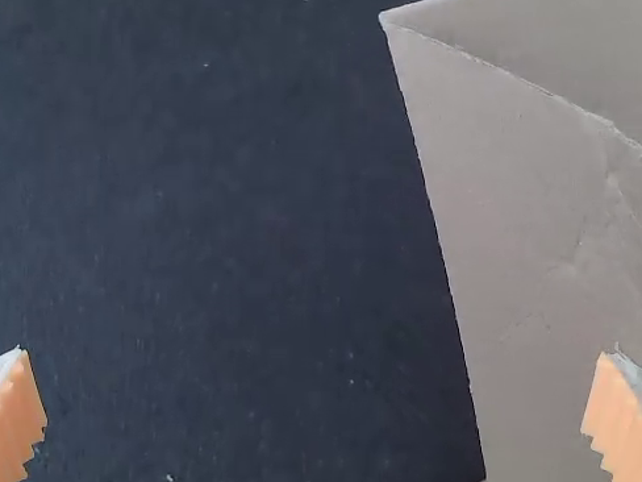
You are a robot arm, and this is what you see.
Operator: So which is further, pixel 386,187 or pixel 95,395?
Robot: Pixel 386,187 is more distant.
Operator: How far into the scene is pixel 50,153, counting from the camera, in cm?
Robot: 29 cm, roughly.
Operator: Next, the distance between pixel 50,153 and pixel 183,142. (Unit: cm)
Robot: It's about 6 cm.
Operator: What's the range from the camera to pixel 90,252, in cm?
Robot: It's 28 cm away.
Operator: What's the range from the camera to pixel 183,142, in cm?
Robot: It's about 30 cm away.
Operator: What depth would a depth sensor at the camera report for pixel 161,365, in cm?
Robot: Approximately 26 cm.
